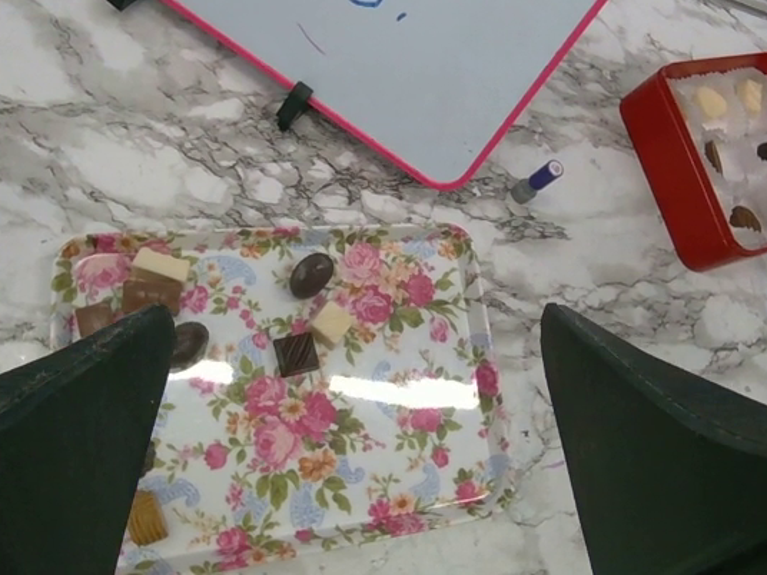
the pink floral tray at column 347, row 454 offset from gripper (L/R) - left: 0.7 inches
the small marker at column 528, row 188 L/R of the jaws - right
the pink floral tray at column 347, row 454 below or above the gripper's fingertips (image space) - below
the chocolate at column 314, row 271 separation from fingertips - 11.2 inches
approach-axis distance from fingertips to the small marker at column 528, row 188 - 10.9 inches
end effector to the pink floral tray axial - 3.0 inches
